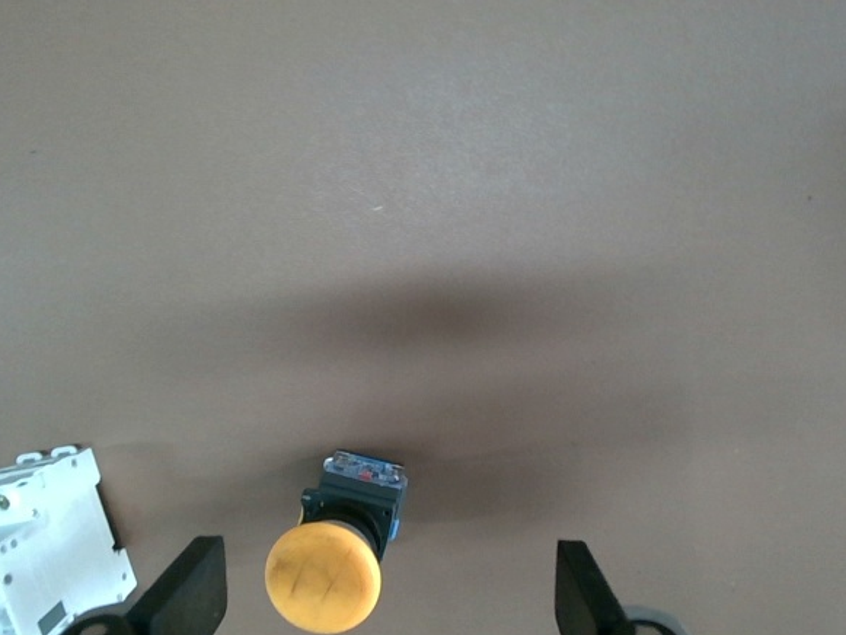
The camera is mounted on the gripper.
[request] Could you estimate how far the yellow button is from the fingertips of the gripper? No need to be exact.
[reply] approximately 0.03 m
